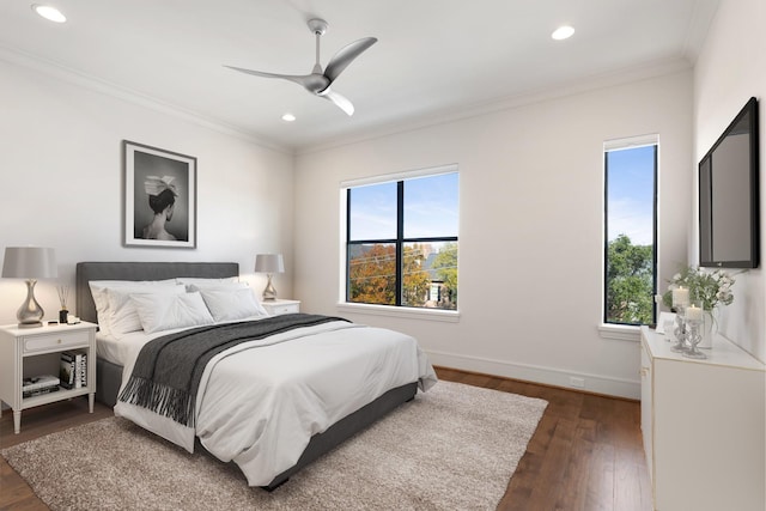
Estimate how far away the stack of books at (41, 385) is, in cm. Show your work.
Edges: (22, 389), (60, 380)
Real size ≈ 28.3 cm
Apparent size = sqrt((60 - 22)^2 + (389 - 380)^2) = 39 px
Focal length ≈ 380 px
Depth = focal length * real size / apparent size = 380 * 28.3 / 39 = 275.7 cm
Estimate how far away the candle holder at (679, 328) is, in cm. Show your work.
Edges: (680, 307), (680, 350)
Real size ≈ 22.3 cm
Apparent size = 350 - 307 = 43 px
Depth = focal length * real size / apparent size = 380 * 22.3 / 43 = 197.1 cm
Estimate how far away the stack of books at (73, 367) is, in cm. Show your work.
Edges: (73, 350), (73, 388)
Real size ≈ 29.6 cm
Apparent size = 388 - 350 = 38 px
Depth = focal length * real size / apparent size = 380 * 29.6 / 38 = 296.0 cm
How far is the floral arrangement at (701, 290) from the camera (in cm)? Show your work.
Edges: (664, 292), (734, 298)
Real size ≈ 37.3 cm
Apparent size = sqrt((734 - 664)^2 + (298 - 292)^2) = 70 px
Depth = focal length * real size / apparent size = 380 * 37.3 / 70 = 202.5 cm
